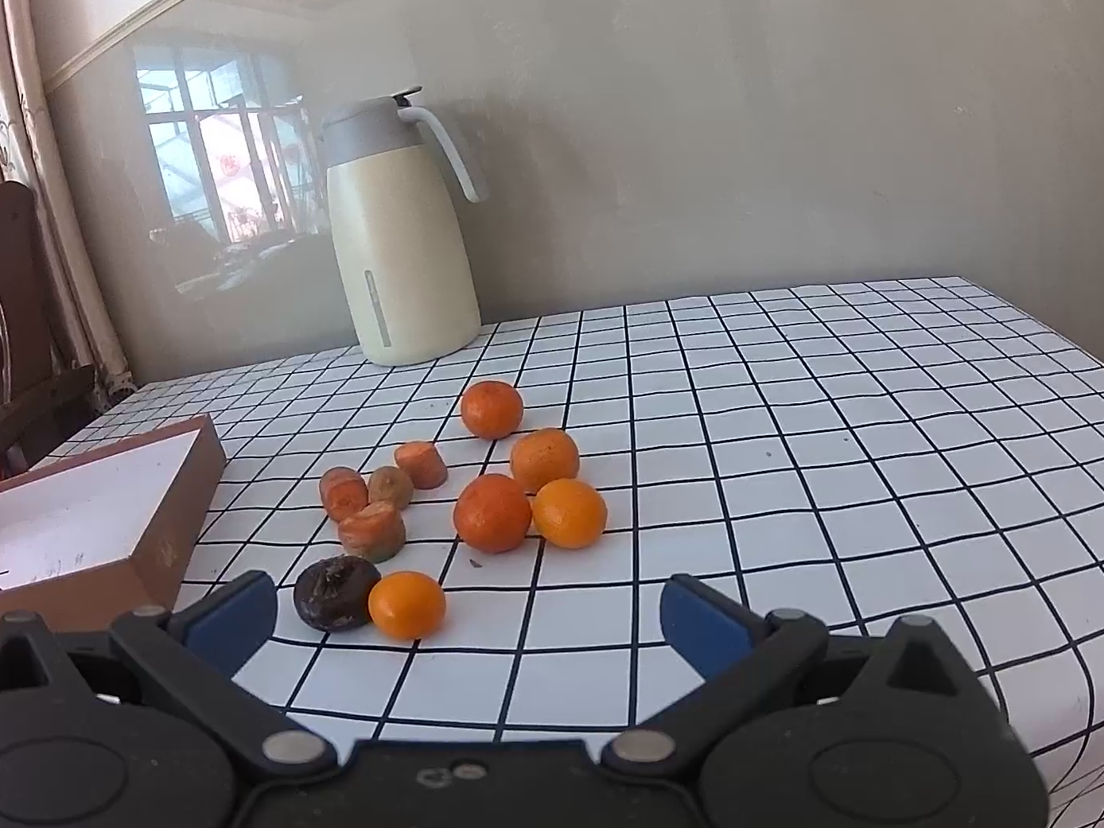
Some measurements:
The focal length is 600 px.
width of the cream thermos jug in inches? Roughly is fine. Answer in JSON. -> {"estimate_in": 5}
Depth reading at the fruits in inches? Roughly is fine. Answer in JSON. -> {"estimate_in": 12}
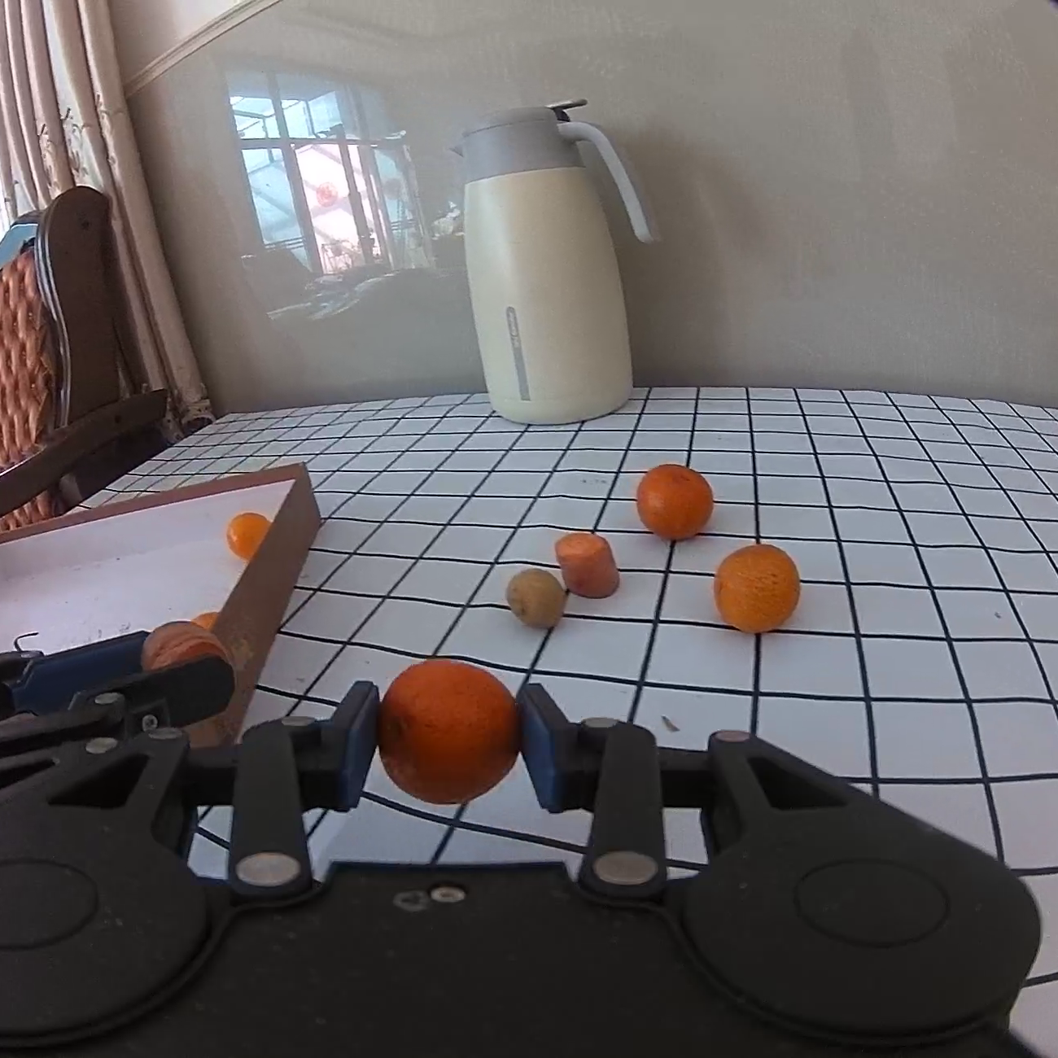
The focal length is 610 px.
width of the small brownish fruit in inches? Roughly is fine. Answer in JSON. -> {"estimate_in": 1}
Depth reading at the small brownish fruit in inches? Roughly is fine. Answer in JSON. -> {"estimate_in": 10}
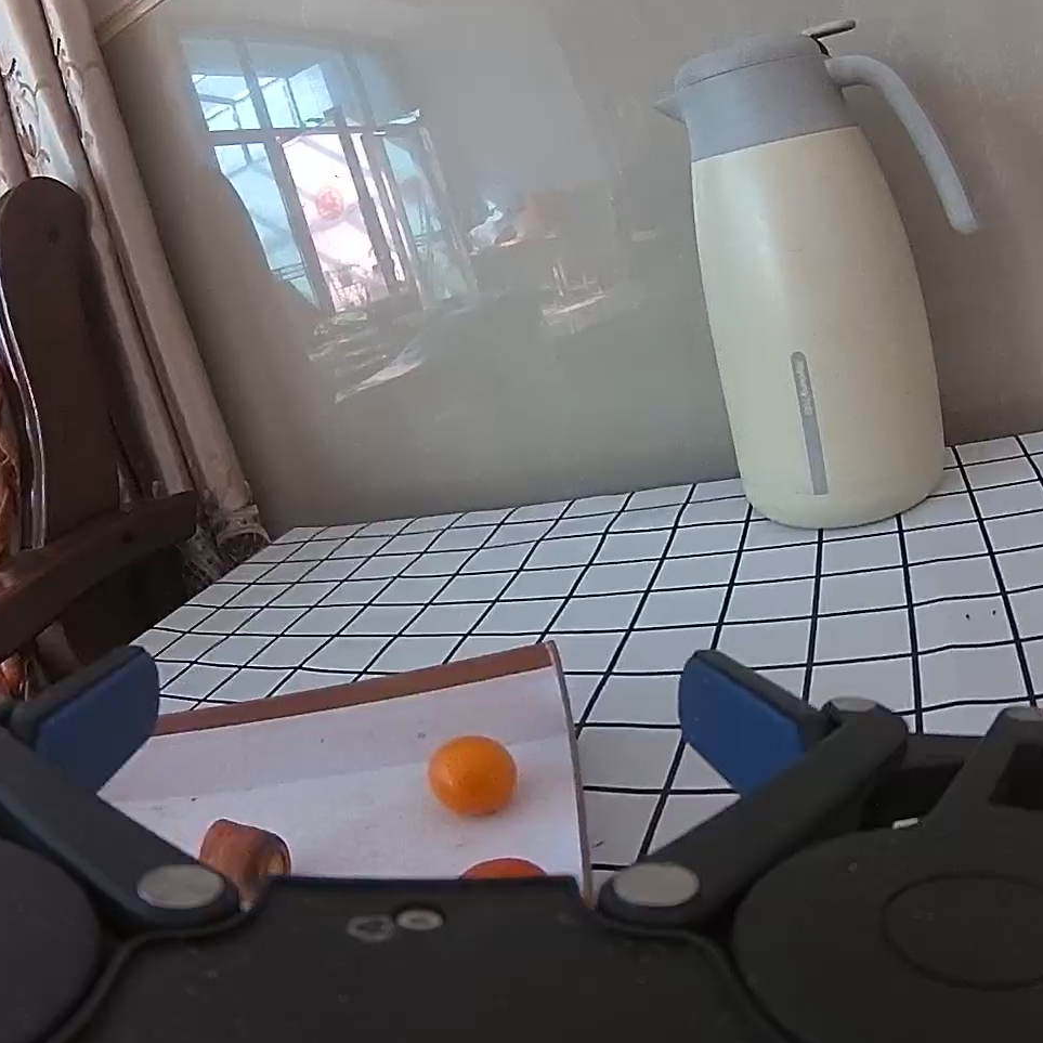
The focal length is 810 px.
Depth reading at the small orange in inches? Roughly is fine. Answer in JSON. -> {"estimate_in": 11}
